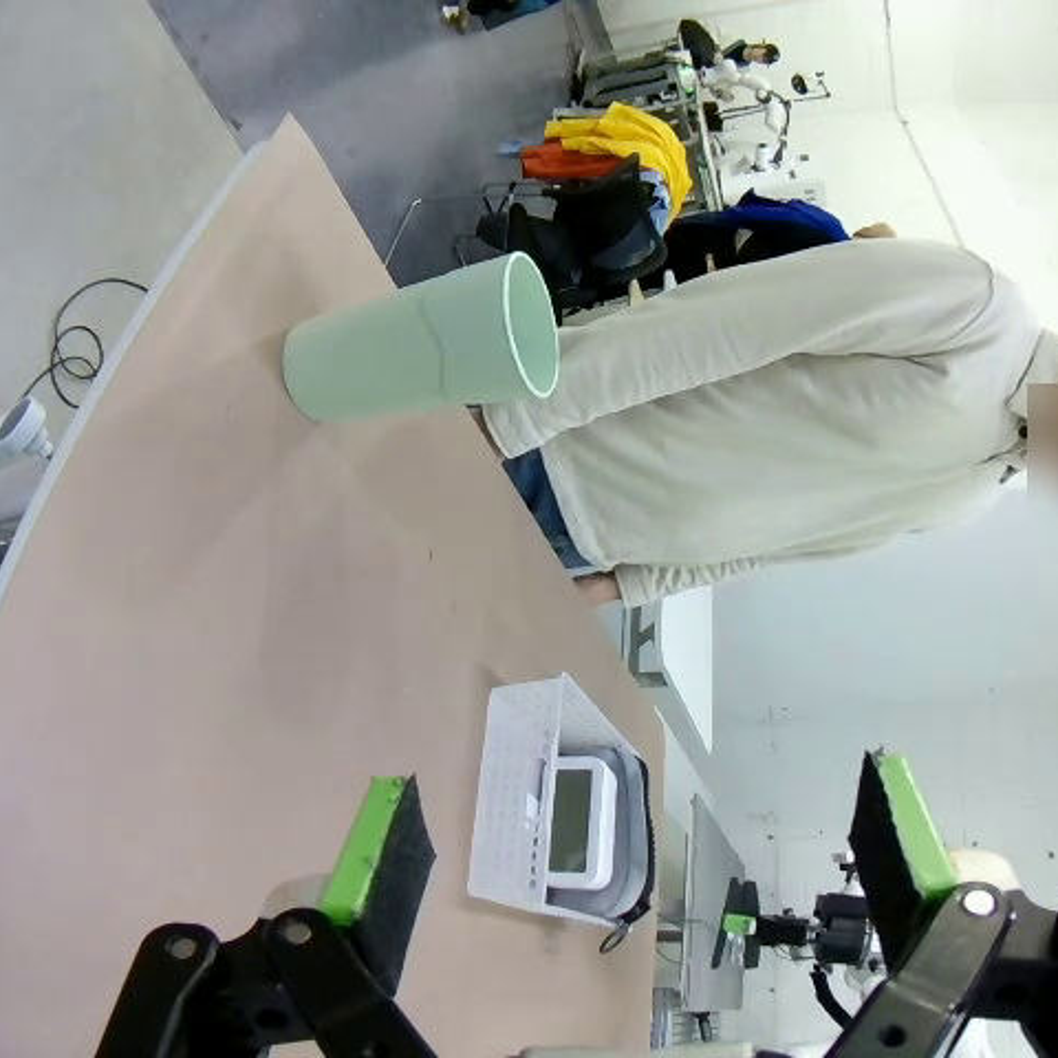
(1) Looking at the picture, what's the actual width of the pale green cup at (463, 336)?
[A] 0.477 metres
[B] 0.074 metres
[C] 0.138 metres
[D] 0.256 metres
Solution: [B] 0.074 metres
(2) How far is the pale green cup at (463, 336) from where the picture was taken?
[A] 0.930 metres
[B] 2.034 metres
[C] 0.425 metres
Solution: [C] 0.425 metres
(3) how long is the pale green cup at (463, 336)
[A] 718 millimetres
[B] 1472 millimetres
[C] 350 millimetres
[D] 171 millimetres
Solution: [D] 171 millimetres
